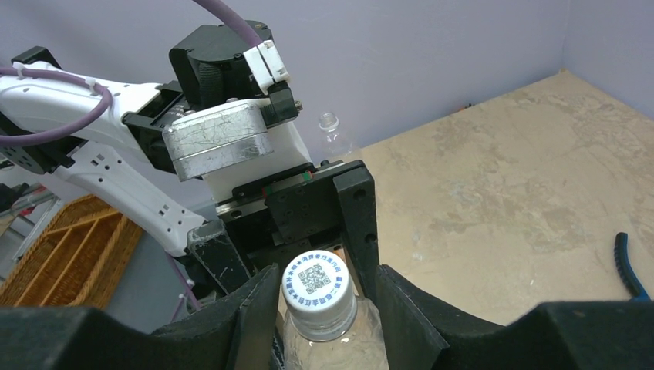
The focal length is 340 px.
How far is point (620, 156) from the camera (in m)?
0.535
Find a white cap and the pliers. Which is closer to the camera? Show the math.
White cap: at (316, 281), depth ≈ 14.1 cm
Pliers: at (634, 287), depth ≈ 39.3 cm
Comparison: 14.1 < 39.3
Answer: white cap
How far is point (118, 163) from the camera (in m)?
0.448
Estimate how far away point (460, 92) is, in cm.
75.7
